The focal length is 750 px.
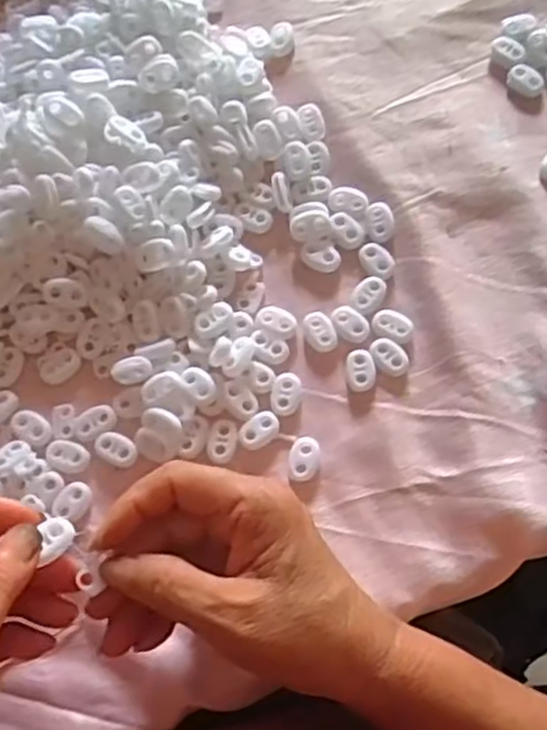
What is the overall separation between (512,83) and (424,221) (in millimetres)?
105

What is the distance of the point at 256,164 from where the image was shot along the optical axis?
0.438 m

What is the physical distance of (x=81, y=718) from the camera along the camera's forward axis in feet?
1.124

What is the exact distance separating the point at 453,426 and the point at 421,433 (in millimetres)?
17

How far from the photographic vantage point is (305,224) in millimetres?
416

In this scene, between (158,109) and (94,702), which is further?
(158,109)

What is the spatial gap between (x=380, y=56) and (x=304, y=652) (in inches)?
13.52

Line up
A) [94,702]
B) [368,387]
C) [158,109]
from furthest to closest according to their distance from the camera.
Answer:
[158,109] > [368,387] > [94,702]

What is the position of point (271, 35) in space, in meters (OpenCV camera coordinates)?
(0.000, -0.193, 0.463)

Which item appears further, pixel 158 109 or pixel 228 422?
pixel 158 109

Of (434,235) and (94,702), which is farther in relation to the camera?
(434,235)

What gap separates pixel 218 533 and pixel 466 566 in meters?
0.125

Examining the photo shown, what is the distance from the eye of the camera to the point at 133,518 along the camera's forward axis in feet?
1.023

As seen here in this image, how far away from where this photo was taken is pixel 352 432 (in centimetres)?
38.2

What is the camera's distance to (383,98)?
44.7 centimetres

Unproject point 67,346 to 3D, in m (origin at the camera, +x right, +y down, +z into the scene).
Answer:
(-0.108, -0.009, 0.408)

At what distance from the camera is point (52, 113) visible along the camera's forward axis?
41.3 cm

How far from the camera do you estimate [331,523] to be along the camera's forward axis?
0.368m

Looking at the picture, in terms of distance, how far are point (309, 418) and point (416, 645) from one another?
0.421 feet

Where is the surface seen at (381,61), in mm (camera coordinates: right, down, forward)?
(64, -178, 457)

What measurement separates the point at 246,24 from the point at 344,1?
62 millimetres

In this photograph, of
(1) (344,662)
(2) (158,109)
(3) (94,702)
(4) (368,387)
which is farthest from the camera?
(2) (158,109)

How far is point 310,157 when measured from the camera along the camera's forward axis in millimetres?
433
